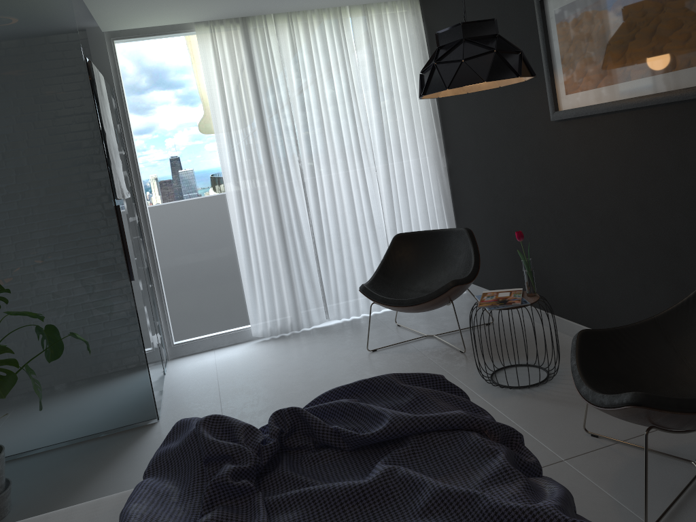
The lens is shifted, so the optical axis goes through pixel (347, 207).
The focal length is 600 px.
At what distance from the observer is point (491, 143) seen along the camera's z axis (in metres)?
4.26

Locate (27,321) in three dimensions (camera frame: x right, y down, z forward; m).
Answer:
(-1.75, 0.62, 3.28)

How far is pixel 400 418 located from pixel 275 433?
1.18 feet

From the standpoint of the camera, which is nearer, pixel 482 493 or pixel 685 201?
pixel 482 493

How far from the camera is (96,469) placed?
9.85 feet

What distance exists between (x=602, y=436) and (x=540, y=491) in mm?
1312

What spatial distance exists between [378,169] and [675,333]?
2829mm

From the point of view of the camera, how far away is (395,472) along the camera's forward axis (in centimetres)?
144

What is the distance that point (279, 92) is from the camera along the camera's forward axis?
4658mm

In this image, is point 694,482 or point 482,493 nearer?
point 482,493

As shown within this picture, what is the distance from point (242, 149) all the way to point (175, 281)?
1.15m

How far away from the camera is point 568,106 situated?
3.34 meters

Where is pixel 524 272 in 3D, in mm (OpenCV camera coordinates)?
(937, 348, 3189)

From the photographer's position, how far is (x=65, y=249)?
3.31 m

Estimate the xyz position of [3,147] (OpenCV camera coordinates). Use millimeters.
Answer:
(-1840, -322, 3209)

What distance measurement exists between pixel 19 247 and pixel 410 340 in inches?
97.4

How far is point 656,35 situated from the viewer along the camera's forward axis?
2645 mm

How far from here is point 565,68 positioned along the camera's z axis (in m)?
3.29

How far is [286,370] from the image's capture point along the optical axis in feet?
13.0

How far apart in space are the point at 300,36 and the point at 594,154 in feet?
8.25

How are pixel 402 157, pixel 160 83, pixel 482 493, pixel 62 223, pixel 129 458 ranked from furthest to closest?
pixel 402 157, pixel 160 83, pixel 62 223, pixel 129 458, pixel 482 493

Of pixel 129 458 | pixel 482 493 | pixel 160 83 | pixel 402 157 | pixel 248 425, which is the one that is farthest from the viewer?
pixel 402 157
